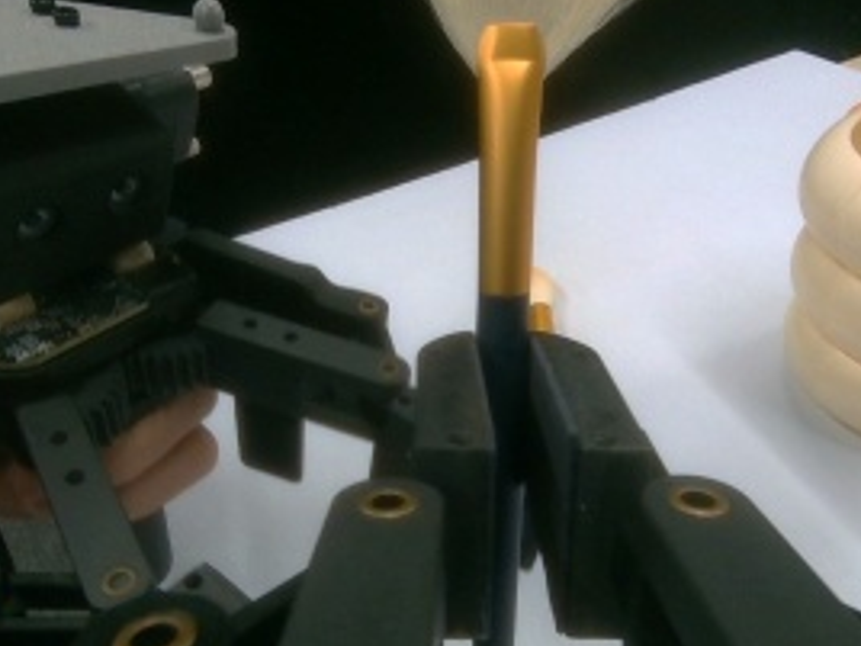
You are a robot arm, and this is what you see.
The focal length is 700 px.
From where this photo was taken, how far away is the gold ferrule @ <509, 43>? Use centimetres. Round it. approx. 8 cm
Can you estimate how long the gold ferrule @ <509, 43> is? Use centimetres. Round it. approx. 3 cm
